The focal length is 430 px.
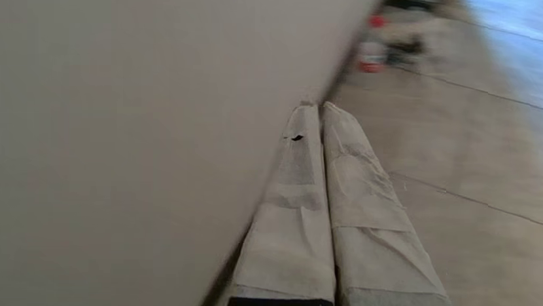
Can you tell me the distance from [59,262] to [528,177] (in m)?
1.027

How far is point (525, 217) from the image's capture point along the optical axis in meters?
0.935

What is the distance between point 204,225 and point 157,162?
220 millimetres

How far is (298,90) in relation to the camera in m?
0.927

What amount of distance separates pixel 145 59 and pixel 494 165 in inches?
36.89

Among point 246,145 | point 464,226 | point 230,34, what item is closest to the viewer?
point 230,34

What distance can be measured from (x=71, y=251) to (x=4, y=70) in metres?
0.188

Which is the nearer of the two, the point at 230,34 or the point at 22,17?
the point at 22,17

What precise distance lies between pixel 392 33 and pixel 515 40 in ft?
1.587

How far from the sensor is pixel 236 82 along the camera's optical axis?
60.0cm

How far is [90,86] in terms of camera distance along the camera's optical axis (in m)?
0.342

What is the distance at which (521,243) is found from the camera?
89.3cm

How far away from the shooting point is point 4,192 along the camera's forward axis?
0.300m

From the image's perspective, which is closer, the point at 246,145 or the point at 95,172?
the point at 95,172

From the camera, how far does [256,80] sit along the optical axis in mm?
673

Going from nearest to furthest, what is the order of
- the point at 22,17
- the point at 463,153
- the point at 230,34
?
the point at 22,17 → the point at 230,34 → the point at 463,153

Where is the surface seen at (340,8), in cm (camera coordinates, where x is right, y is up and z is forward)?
(16.9, 35.0, 102.3)

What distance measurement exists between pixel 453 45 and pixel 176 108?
1193mm

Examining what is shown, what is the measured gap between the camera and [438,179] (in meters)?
1.011

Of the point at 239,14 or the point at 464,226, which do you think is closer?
the point at 239,14

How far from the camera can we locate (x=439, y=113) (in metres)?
1.163

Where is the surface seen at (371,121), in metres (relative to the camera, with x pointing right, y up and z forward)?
(0.272, 0.084, 1.144)

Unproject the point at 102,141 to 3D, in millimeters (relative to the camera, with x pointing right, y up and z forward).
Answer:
(-149, 10, 378)
